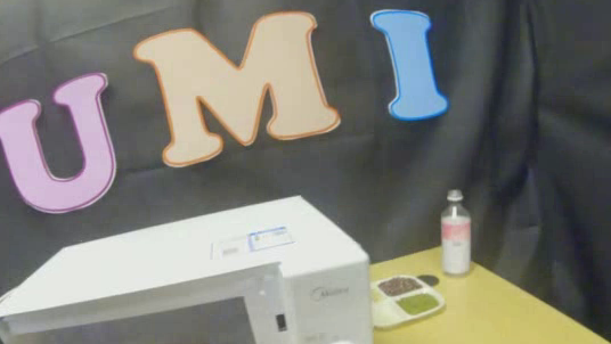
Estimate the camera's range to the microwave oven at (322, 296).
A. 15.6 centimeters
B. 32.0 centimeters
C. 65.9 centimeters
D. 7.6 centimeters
B
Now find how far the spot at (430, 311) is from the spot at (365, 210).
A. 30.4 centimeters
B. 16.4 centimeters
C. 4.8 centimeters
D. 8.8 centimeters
A
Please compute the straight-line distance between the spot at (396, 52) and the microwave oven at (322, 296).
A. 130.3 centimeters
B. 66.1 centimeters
B
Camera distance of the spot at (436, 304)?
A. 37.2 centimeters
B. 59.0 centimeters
B
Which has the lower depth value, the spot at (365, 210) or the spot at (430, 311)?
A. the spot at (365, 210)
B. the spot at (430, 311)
B
